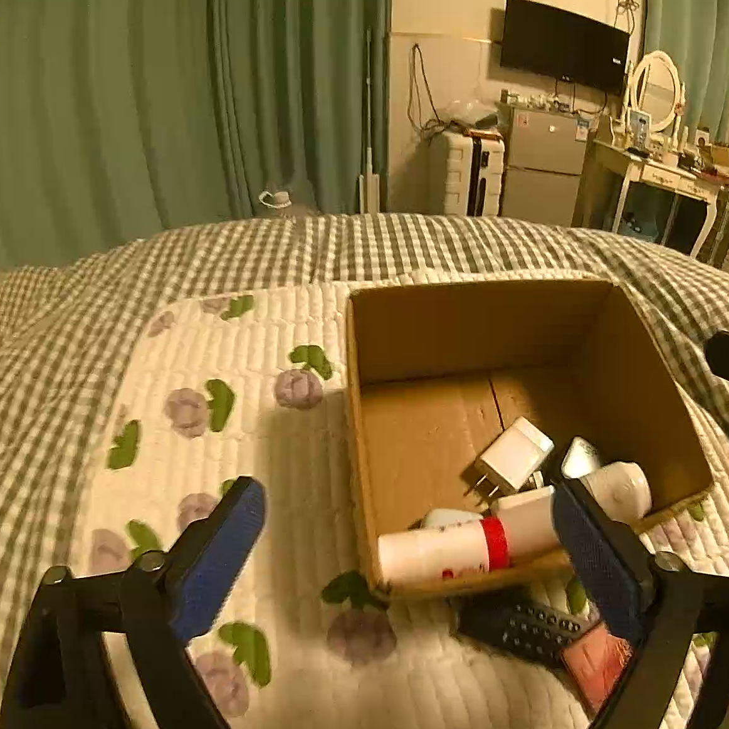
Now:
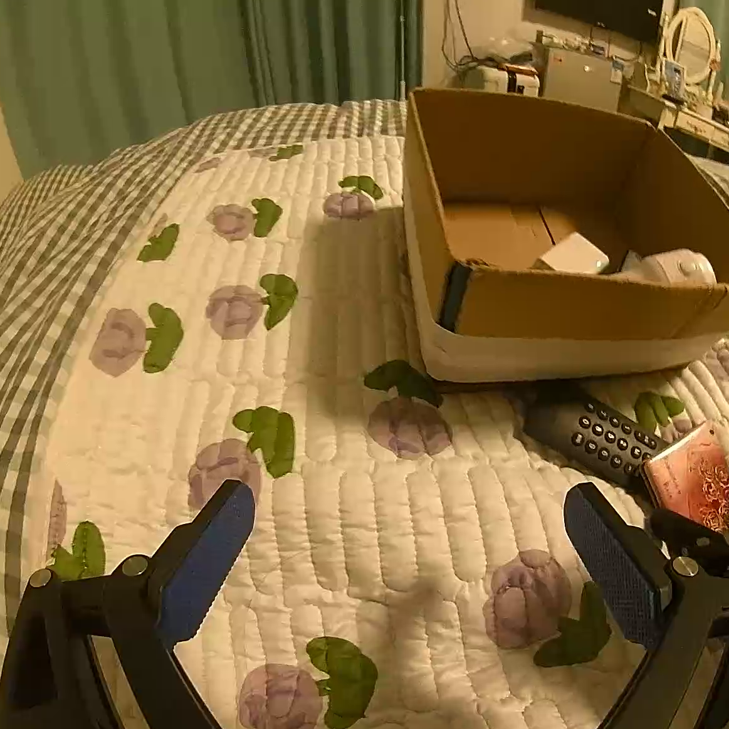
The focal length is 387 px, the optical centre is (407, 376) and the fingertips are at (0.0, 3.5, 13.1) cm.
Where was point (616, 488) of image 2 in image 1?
[539, 667]
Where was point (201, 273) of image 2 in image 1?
[167, 480]
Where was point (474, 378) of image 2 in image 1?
[416, 598]
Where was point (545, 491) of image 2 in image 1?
[471, 685]
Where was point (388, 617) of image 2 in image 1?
out of view
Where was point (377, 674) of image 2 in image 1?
out of view
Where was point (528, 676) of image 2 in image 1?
out of view
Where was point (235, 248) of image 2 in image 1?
[194, 447]
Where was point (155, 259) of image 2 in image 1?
[123, 465]
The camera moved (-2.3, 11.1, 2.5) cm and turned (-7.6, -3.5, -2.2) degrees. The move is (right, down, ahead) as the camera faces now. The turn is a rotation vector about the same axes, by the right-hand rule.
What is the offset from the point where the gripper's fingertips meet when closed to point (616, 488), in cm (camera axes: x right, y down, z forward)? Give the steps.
Same point in image 1: (539, 667)
Lens distortion: too large to triangulate
Estimated depth ≈ 18.8 cm
Right of the camera ≈ 11.8 cm
Down from the camera ≈ 6.3 cm
From the fingertips = (right, down, depth) - fingertips = (11.8, 6.3, 18.8) - (0.0, 3.5, 13.1) = (11.8, 2.8, 5.7) cm
Between the fingers? no
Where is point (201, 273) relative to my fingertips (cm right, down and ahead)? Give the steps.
Same point in image 1: (167, 480)
Lens distortion: too large to triangulate
Estimated depth ≈ 23.7 cm
Right of the camera ≈ -14.4 cm
Down from the camera ≈ -7.2 cm
From the fingertips = (right, down, depth) - fingertips = (-14.4, -7.2, 23.7) - (0.0, 3.5, 13.1) = (-14.4, -10.7, 10.6) cm
Between the fingers? no
